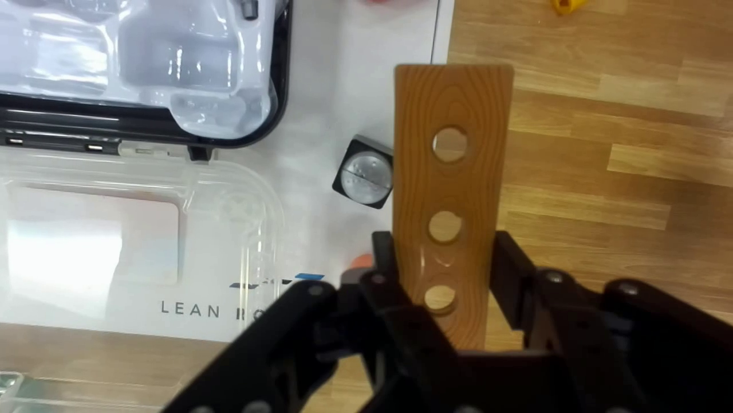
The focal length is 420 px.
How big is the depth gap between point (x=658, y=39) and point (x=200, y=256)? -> Approximately 83 millimeters
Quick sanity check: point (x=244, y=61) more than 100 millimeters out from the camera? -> Yes
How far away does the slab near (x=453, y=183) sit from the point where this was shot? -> Approximately 151 millimeters
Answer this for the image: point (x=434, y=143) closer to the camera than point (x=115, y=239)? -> Yes
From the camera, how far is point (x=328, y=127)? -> Approximately 311 millimeters
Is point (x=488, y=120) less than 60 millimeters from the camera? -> No
